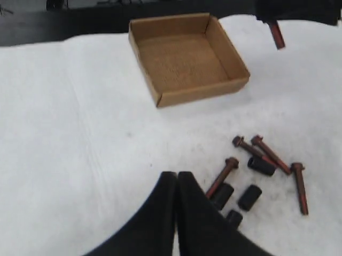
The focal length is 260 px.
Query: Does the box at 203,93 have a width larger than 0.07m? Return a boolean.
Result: true
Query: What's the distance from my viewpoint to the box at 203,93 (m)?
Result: 0.402m
